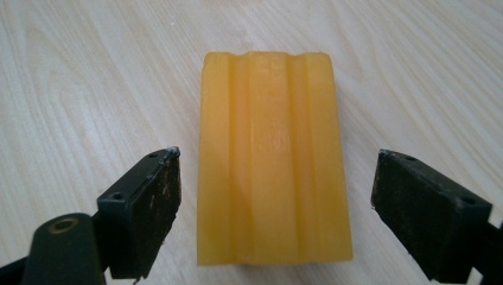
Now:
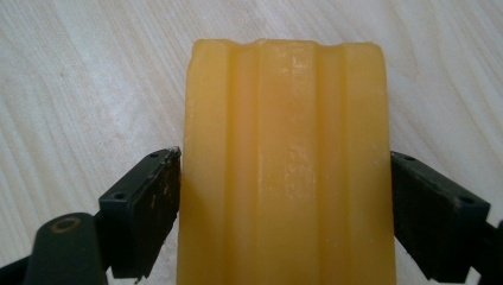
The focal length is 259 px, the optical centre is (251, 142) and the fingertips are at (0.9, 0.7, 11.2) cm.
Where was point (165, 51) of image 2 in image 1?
[181, 65]
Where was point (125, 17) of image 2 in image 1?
[151, 42]
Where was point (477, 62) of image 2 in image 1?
[403, 68]
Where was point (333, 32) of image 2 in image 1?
[300, 49]
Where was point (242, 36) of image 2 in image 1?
[236, 54]
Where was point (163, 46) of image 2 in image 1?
[179, 62]
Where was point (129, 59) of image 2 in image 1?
[155, 72]
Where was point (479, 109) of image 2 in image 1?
[408, 101]
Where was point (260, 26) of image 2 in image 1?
[249, 47]
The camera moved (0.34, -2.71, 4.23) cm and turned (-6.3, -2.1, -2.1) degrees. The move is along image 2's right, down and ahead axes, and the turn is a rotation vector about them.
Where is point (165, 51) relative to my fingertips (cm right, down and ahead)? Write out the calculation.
Match in image 1: (181, 65)
Lens distortion: small
With the camera's turn undone = (181, 65) rotated by (6.3, 2.1, 2.1) degrees = (192, 31)
Parallax in x = 192 − 165 = 27 px
Pixels from centre = 192 − 251 = -59 px
Depth = (focal length × move right − pixels from centre × move ahead) / parallax = (259 × 0.34 − (-59) × 4.23) / 27 = (88.06 − (-249.57)) / 27 = 337.63 / 27 = 12.5 cm
Right of the camera = (x − centre x) × depth / focal length = (165 − 251) × 12.5 / 259 = -4.2 cm
Down from the camera = (y − centre y) × depth / focal length = (51 − 142) × 12.5 / 259 = -4.4 cm
From the fingertips = (right, down, depth) − fingertips = (-4.2, -4.4, 12.5) − (0.9, 0.7, 11.2) = (-5.1, -5.1, 1.3) cm
If I closed now, would that point be between the fingertips? no
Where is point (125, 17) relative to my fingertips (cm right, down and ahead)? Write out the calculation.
Match in image 1: (151, 42)
Lens distortion: small
With the camera's turn undone = (151, 42) rotated by (6.3, 2.1, 2.1) degrees = (161, 6)
Parallax in x = 161 − 125 = 36 px
Pixels from centre = 161 − 251 = -90 px
Depth = (focal length × move right − pixels from centre × move ahead) / parallax = (259 × 0.34 − (-90) × 4.23) / 36 = (88.06 − (-380.7)) / 36 = 468.76 / 36 = 13.0 cm
Right of the camera = (x − centre x) × depth / focal length = (125 − 251) × 13.0 / 259 = -6.3 cm
Down from the camera = (y − centre y) × depth / focal length = (17 − 142) × 13.0 / 259 = -6.3 cm
From the fingertips = (right, down, depth) − fingertips = (-6.3, -6.3, 13.0) − (0.9, 0.7, 11.2) = (-7.2, -7.0, 1.8) cm
If I closed now, would that point be between the fingertips? no
